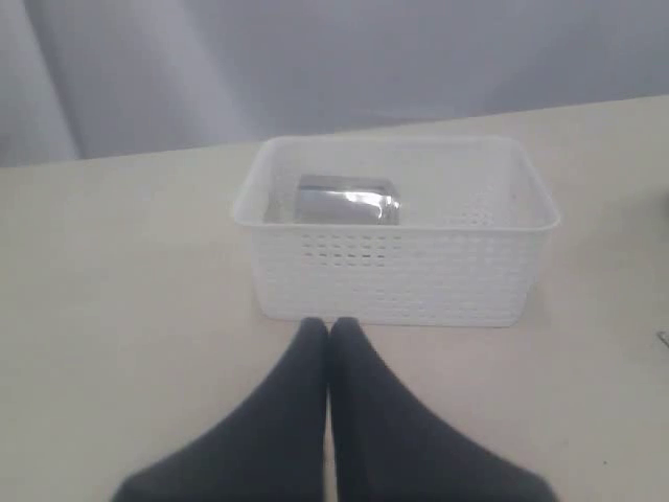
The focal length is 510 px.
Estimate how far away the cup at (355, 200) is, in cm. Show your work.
Actual size: about 9.1 cm
Endpoints: (294, 199), (398, 202)
Size in pixels = sqrt((398 - 294)^2 + (202 - 199)^2) = 104 px
Depth = focal length * actual size / size in pixels = 510 * 9.1 / 104 = 44.6 cm
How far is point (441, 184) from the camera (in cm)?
47.0
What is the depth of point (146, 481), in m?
0.055
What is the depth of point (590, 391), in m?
0.329
